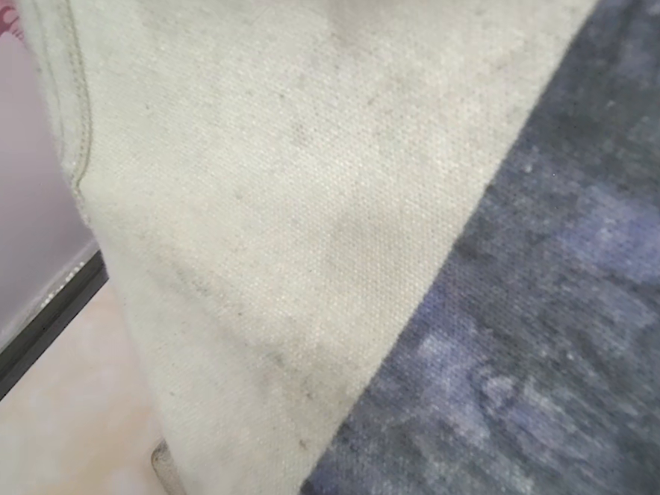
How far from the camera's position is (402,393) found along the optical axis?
0.10 metres

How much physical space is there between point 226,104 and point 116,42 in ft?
0.10

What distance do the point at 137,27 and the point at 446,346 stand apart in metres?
0.09

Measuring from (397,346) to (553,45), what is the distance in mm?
58

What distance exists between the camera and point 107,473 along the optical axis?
8.58 inches

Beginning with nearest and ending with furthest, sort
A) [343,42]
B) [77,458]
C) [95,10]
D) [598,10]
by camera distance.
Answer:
[598,10] < [343,42] < [95,10] < [77,458]

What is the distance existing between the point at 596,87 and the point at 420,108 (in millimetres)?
29

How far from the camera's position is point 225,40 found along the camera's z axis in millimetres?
106

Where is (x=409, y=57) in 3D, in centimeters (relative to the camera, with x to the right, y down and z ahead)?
(1.5, -3.2, 9.0)

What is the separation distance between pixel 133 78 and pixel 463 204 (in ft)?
0.26

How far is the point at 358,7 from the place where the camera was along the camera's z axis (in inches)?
3.63

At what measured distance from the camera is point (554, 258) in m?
0.08

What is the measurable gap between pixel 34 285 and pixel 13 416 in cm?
13.6

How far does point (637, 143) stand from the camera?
75 mm

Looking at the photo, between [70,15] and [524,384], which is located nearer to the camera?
[524,384]

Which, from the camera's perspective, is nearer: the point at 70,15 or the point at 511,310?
the point at 511,310

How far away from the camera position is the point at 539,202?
0.275 feet

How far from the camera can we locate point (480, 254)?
90 mm

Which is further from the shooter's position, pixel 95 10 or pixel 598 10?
pixel 95 10

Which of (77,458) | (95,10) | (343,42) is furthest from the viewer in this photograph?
(77,458)

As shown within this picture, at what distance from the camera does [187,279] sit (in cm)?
12.7

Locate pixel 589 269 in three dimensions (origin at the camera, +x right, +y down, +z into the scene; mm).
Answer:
(44, 3, 81)

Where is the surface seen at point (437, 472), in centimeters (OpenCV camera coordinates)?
(2.2, 4.2, 9.8)
